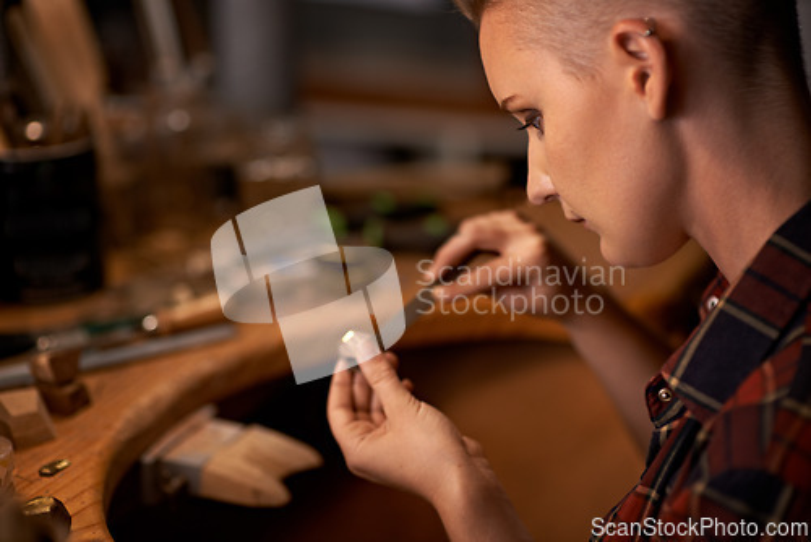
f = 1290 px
<question>So how far away from us is the small wooden piece at pixel <227, 461> in this picture in inches? Just the number.</question>
<answer>37.7</answer>
<question>is the small wooden piece at pixel <227, 461> thinner than 5.8 inches across
Return a boolean.</question>
<answer>true</answer>
